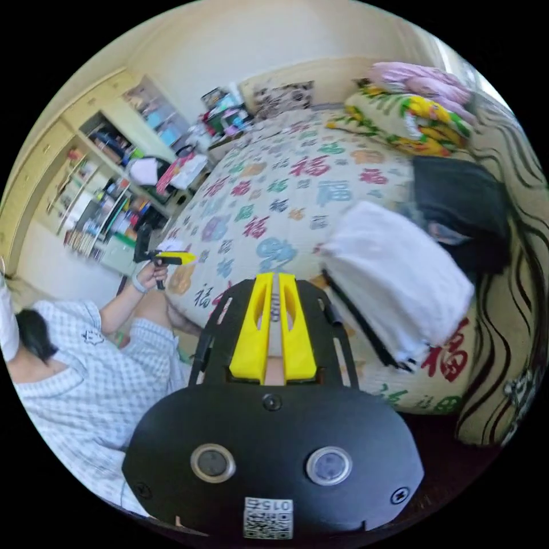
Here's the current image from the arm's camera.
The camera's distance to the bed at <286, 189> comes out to 27 inches.
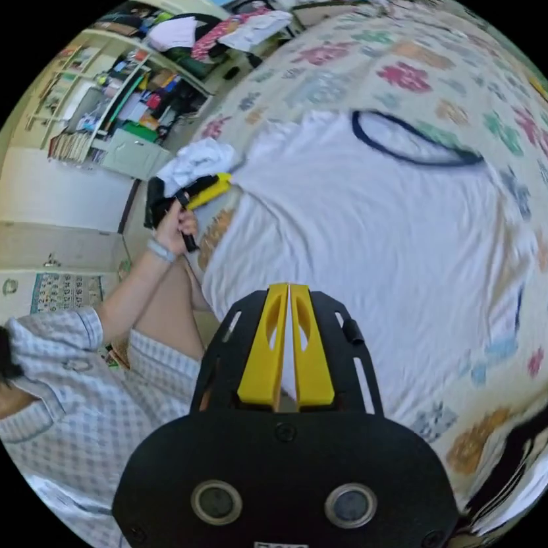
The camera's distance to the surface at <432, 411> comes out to 7 inches.
